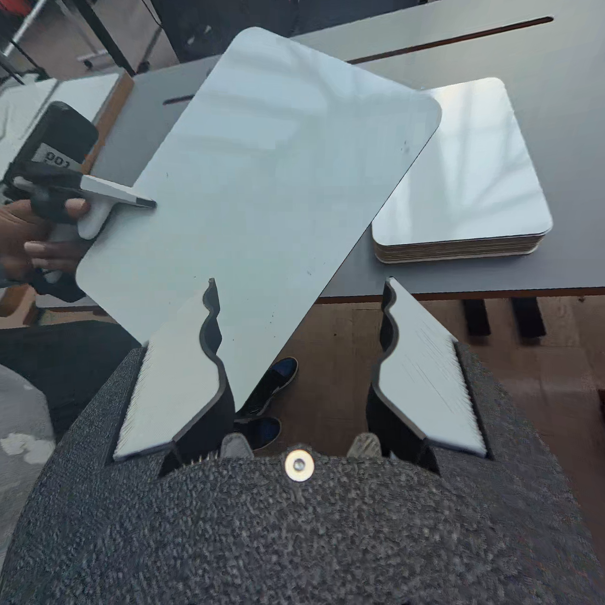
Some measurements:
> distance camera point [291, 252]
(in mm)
212 millimetres
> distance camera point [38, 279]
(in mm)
273 millimetres
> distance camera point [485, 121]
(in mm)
414 millimetres
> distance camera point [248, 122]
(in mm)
243 millimetres
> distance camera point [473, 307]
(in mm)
1013 millimetres
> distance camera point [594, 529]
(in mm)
761 millimetres
